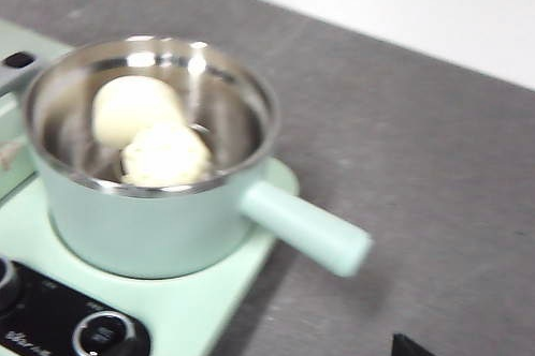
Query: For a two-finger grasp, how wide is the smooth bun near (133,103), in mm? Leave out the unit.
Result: 42
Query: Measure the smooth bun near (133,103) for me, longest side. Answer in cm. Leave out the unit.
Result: 6.1
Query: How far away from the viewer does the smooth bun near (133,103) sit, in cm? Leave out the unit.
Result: 33.2
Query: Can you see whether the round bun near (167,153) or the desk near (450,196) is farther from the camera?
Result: desk
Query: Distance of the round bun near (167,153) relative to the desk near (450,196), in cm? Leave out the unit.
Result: 32.3
